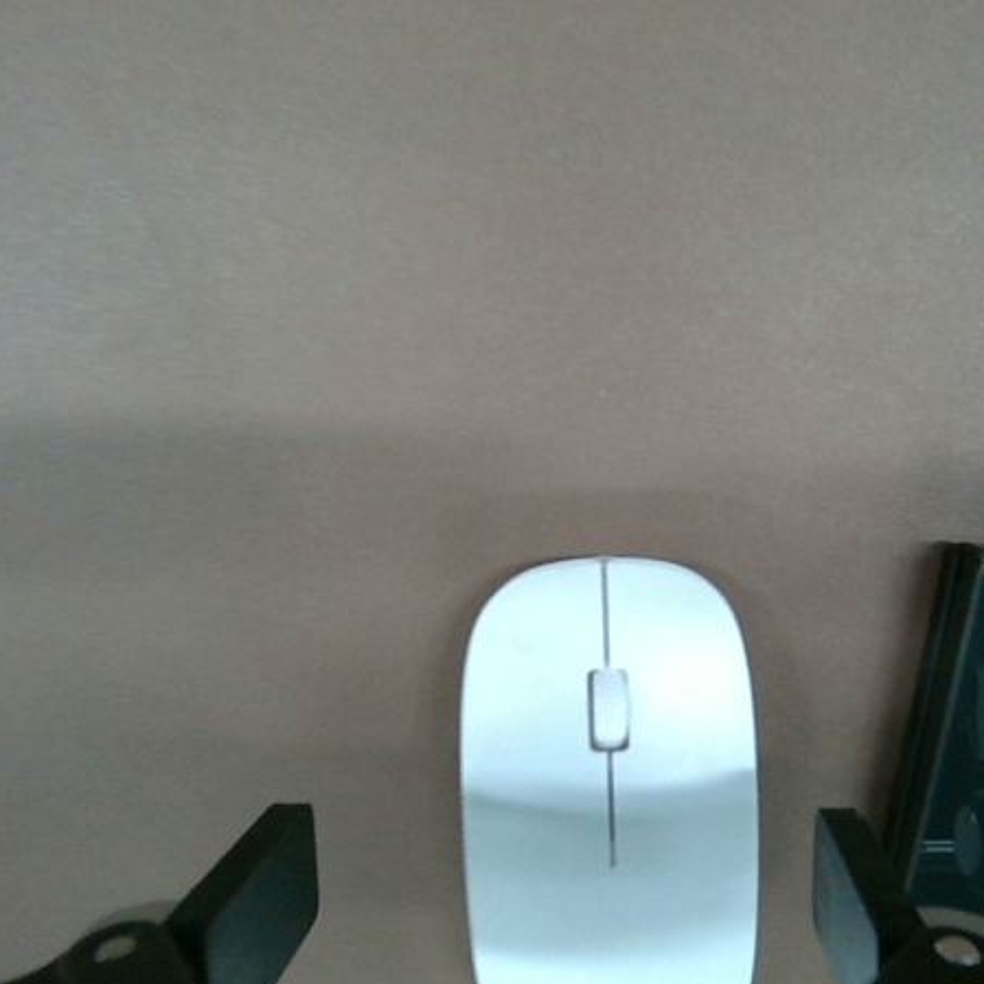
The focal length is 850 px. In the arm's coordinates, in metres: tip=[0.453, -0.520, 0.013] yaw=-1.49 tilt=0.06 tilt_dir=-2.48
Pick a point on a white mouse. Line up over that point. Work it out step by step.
White mouse: at (612, 801)
Spot straight below the gripper: (565, 856)
Offset right in the image ≈ 0.009 m
Offset up in the image ≈ 0.014 m
Image right, in the arm's axes = (cos(yaw), sin(yaw)) = (cos(-1.49), sin(-1.49)) = (0.081, -0.997)
Image up, in the arm's axes = (-sin(yaw), cos(yaw)) = (0.997, 0.081)
Move = offset right * image right + offset up * image up = 0.009 * (0.081, -0.997) + 0.014 * (0.997, 0.081) = (0.015, -0.008) m
New position = tip + move = (0.453, -0.520) + (0.015, -0.008) = (0.468, -0.528) m
Distance to move = sqrt(0.015^2 + (-0.008)^2) = 0.017 m
Lined up before moving (within 0.02 m)? 0.017 < 0.02, so yes
